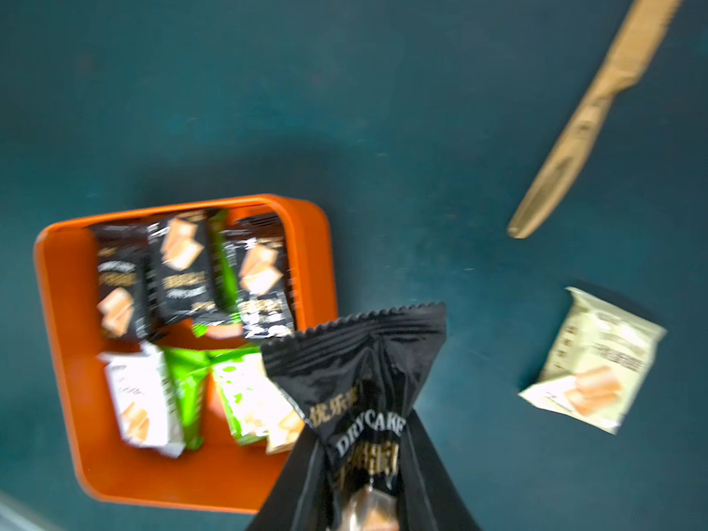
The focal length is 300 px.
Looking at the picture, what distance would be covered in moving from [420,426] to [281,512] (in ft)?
0.114

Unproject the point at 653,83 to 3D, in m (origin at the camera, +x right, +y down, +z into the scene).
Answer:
(0.181, -0.103, 0.181)

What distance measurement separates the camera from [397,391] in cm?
7.8

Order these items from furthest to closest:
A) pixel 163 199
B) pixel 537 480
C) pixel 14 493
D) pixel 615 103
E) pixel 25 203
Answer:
pixel 14 493, pixel 25 203, pixel 163 199, pixel 537 480, pixel 615 103

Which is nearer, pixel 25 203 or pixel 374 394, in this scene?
pixel 374 394

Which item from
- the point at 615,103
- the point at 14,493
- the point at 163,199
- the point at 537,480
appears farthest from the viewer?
the point at 14,493

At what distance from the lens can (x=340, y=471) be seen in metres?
0.073

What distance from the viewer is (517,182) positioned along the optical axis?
0.200 m

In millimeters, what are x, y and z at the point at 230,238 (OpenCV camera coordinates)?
(-86, -17, 206)

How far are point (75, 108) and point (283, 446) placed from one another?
1.052ft

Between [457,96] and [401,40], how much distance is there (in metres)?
0.054

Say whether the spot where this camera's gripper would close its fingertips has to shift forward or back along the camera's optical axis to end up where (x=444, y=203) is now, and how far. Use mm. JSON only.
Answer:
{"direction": "forward", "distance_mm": 114}

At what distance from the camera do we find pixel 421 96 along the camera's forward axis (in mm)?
206

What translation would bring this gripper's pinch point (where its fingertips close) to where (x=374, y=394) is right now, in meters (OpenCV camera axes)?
(0.001, -0.019, -0.018)

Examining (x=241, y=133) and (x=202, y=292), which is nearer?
(x=202, y=292)

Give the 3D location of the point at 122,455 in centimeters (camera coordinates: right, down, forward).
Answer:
(-17.9, 13.7, 22.9)

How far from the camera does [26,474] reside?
1.020 ft

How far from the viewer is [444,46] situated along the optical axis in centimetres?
20.1

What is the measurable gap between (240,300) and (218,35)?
0.194 metres

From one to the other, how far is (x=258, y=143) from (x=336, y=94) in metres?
0.070

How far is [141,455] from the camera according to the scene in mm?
234

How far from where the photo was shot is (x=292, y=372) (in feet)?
0.242

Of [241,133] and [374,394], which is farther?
[241,133]

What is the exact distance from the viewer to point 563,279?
200mm

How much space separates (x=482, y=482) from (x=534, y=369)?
0.290ft

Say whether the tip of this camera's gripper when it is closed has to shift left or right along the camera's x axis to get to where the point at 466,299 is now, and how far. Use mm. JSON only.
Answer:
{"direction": "right", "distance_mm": 76}

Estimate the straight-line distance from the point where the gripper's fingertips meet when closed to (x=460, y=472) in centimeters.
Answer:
17.6
